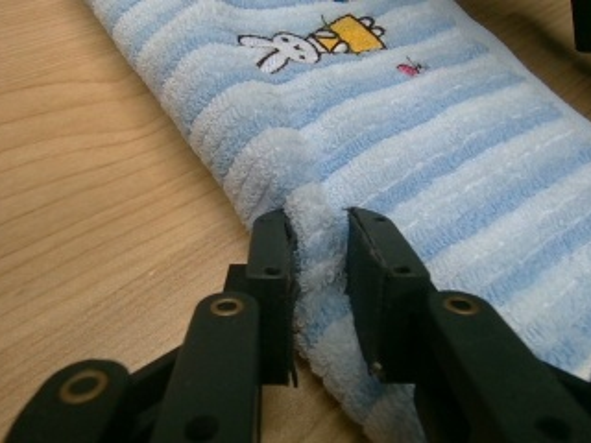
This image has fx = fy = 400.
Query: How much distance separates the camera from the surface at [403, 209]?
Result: 0.102 m
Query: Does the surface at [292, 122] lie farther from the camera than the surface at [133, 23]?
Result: No
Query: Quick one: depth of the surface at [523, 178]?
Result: 0.116 m
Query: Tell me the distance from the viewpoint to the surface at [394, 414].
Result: 0.080 m
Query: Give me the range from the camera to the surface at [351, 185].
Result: 0.101 m
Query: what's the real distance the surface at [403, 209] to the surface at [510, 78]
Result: 0.086 m
